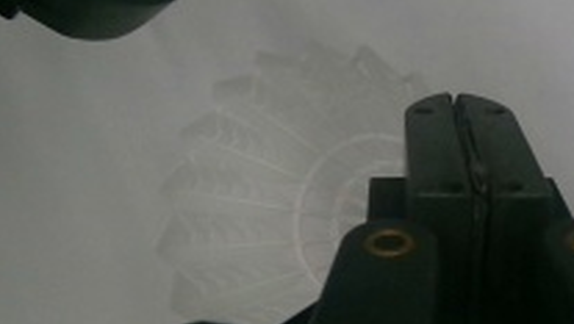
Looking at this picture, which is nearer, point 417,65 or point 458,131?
point 458,131

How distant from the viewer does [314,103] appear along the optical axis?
22.4 centimetres

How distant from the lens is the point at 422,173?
0.086m

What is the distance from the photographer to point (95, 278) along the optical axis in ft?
0.739

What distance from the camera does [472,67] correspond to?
0.713 ft

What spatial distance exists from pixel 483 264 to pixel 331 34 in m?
0.163

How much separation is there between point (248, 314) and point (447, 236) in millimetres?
145

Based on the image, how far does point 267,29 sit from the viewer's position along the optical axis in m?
0.236

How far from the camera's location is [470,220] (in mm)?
79

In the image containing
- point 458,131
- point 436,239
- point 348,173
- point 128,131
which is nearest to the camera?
point 436,239

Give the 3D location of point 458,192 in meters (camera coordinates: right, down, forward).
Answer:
(0.023, 0.004, 0.081)

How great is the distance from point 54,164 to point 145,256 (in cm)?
5.0

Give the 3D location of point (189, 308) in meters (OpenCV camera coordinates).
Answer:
(-0.031, 0.049, 0.218)

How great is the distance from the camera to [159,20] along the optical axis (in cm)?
24.6

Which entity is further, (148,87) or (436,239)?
(148,87)

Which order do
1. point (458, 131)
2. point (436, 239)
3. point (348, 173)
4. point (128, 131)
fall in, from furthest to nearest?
1. point (128, 131)
2. point (348, 173)
3. point (458, 131)
4. point (436, 239)

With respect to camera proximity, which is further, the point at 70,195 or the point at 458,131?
the point at 70,195

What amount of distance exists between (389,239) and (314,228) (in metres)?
0.140

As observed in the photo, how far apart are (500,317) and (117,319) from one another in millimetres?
166

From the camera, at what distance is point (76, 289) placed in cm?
22.5

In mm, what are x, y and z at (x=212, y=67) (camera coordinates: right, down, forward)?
(-27, -36, 236)

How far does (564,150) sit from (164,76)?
15.1 cm

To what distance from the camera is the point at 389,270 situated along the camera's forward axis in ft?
0.229
